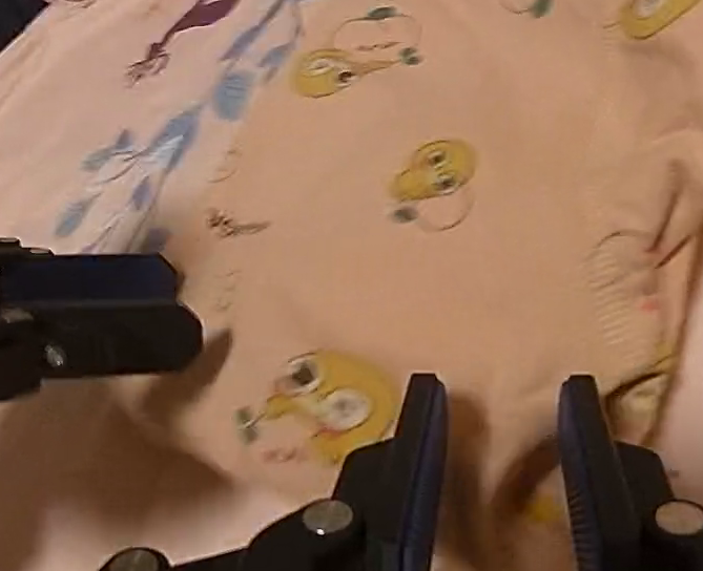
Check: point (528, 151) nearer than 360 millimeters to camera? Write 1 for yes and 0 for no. 1
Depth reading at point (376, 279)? 161 millimeters
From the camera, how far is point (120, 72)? 407 millimeters
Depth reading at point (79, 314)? 147 millimeters
